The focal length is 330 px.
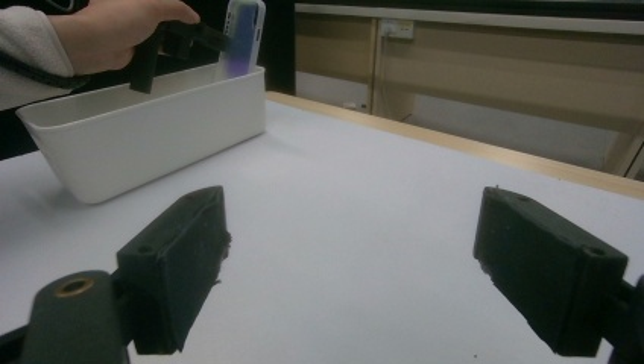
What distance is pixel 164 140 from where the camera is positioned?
38.3 cm

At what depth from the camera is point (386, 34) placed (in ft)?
5.77

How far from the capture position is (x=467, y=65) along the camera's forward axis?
1.67 m

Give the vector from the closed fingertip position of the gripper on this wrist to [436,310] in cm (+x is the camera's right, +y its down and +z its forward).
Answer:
(7.7, 9.0, 13.3)

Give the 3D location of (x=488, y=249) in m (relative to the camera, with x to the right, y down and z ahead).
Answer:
(0.048, 0.019, 0.094)

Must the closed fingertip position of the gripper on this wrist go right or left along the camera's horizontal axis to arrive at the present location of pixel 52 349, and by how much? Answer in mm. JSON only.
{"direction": "left", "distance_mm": 45}

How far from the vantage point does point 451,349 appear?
0.22m

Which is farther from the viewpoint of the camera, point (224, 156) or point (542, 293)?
point (224, 156)

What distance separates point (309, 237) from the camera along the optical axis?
0.31m

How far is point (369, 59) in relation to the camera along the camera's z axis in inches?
73.52

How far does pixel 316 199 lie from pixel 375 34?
1.66 m

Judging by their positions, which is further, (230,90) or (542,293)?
(230,90)

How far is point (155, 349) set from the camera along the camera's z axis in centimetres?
6.6

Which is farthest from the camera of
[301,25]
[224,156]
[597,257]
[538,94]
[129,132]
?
[301,25]

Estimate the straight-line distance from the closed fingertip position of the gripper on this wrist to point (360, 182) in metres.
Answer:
0.28

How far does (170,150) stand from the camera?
1.293 ft

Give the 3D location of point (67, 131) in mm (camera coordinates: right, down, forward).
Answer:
(-239, -48, 308)

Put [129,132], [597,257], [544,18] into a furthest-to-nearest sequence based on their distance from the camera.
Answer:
[544,18]
[129,132]
[597,257]

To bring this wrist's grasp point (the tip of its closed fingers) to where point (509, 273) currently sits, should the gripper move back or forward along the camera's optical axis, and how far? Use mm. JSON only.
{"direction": "back", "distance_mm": 26}

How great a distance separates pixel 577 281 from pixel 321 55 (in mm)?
2071

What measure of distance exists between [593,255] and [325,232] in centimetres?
26.1

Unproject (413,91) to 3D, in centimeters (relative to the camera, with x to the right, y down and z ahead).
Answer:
(52.0, -50.7, 185.5)

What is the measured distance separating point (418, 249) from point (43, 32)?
1.274 feet

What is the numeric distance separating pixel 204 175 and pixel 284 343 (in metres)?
0.25

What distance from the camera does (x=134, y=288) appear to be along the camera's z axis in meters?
0.06

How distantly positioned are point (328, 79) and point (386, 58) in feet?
1.31

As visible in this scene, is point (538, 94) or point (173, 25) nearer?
point (173, 25)
